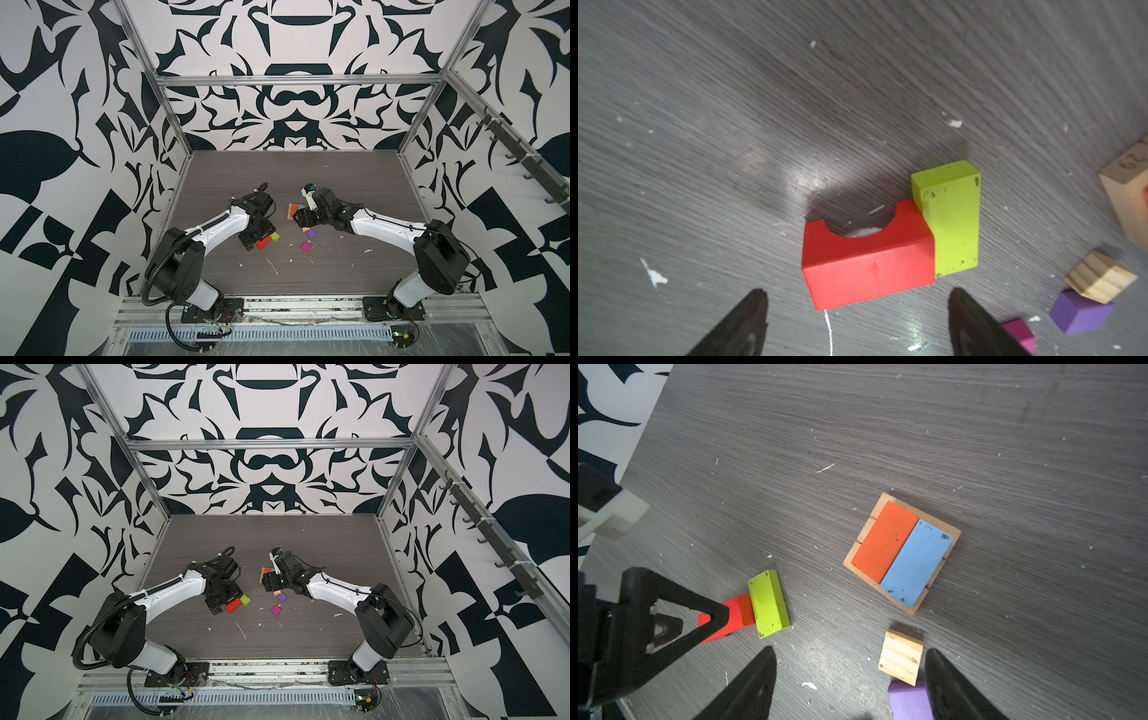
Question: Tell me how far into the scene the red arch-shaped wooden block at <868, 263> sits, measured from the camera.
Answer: 0.101 m from the camera.

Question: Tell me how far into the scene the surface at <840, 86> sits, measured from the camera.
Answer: 0.095 m from the camera.

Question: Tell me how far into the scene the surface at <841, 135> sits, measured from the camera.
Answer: 0.104 m from the camera.

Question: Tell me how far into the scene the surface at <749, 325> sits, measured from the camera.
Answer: 0.081 m from the camera.

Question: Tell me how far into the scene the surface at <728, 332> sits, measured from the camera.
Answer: 0.069 m from the camera.

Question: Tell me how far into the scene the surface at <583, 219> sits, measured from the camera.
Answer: 0.102 m from the camera.

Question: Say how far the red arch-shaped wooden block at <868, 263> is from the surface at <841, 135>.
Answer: About 0.054 m apart.

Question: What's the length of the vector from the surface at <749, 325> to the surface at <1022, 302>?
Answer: I get 0.203 m.

